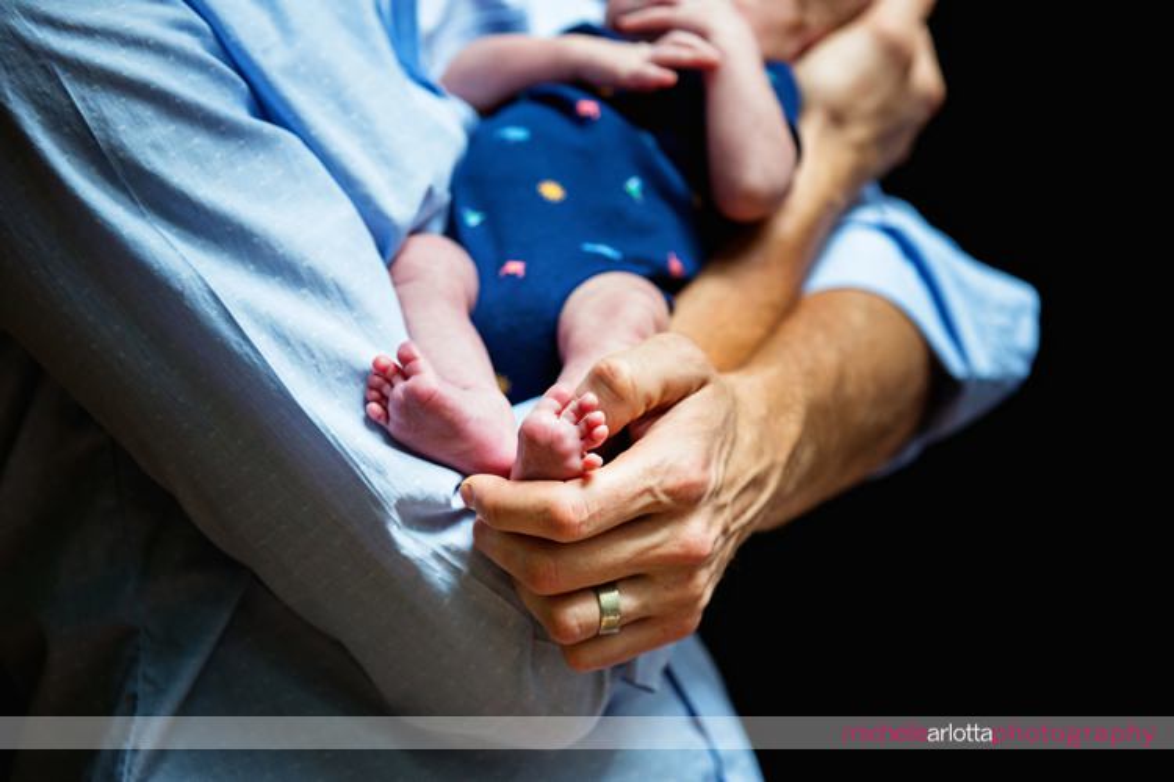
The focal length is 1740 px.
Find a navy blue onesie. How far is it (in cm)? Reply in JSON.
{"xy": [584, 207], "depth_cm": 77.3}
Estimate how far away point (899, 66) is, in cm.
95.5
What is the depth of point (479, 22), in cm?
86.3
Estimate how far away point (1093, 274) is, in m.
1.073
